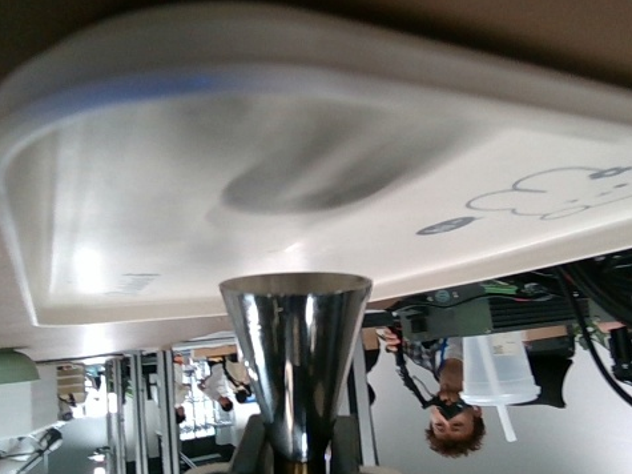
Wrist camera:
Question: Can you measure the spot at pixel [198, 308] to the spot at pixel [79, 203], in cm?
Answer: Roughly 25.2 cm

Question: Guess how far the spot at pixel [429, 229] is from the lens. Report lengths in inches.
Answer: Roughly 7.9 in

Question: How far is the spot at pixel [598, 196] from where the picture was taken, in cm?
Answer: Roughly 17.0 cm

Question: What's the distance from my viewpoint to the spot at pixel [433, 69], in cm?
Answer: Roughly 7.0 cm

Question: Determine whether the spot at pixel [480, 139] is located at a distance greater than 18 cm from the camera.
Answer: No

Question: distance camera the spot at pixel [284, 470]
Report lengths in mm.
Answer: Roughly 136 mm

